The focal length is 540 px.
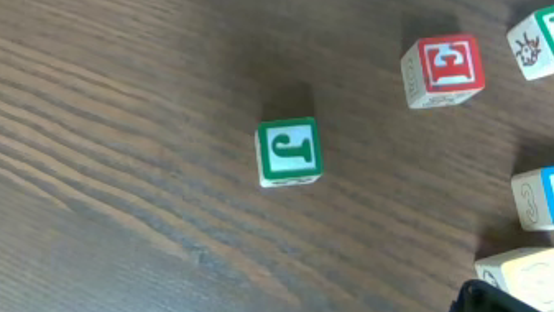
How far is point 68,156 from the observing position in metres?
0.29

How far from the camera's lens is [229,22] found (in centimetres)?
31.6

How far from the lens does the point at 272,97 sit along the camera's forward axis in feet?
1.02

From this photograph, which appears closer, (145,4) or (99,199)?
(99,199)

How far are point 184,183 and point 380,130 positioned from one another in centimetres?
11.3

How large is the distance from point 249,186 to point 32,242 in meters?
0.13

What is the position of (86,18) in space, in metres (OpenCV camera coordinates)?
(-0.117, -0.084, 0.309)

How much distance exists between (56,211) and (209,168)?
0.09 metres

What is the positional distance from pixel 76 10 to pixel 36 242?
5.56 inches

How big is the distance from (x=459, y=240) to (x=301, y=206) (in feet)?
0.28

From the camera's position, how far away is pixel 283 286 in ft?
0.96

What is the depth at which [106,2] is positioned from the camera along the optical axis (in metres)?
0.31

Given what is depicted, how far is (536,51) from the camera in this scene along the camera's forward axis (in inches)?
12.03

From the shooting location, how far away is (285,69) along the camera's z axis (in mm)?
313

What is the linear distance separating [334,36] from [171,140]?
0.11m

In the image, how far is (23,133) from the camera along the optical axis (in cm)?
29.5

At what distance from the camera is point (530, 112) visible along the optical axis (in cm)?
32.0

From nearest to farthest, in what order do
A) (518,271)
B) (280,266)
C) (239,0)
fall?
(518,271)
(280,266)
(239,0)

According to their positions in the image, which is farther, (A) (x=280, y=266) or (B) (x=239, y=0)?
(B) (x=239, y=0)

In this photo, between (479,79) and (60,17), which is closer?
(479,79)

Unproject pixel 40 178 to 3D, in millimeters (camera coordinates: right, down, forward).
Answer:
(-136, 13, 291)

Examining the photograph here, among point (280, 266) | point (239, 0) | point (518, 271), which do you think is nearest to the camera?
point (518, 271)

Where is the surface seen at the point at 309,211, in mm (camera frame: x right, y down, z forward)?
(16, 30, 301)
